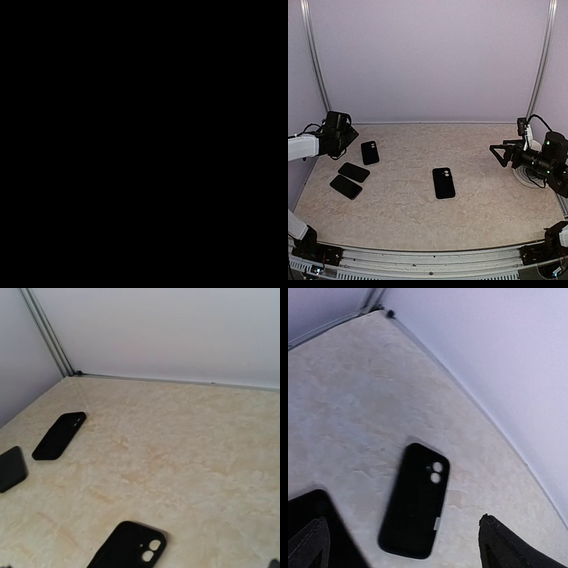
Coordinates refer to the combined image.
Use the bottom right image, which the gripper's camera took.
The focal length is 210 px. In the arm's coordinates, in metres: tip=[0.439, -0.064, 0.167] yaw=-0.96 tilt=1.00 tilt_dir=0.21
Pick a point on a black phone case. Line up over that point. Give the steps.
Black phone case: at (415, 501)
Where the gripper would land: (336, 522)
Offset right in the image ~ 0.101 m
Offset up in the image ~ 0.029 m
Image right, in the arm's axes = (cos(yaw), sin(yaw)) = (cos(-0.96), sin(-0.96)) = (0.574, -0.819)
Image up, in the arm's axes = (-sin(yaw), cos(yaw)) = (0.819, 0.574)
Move = offset right * image right + offset up * image up = 0.101 * (0.574, -0.819) + 0.029 * (0.819, 0.574) = (0.082, -0.066) m
Target = tip + move = (0.439, -0.064) + (0.082, -0.066) = (0.521, -0.130) m
Distance to move = sqrt(0.082**2 + (-0.066)**2) = 0.105 m
Lined up before the move (within 0.02 m)? 0.105 >= 0.02, so no
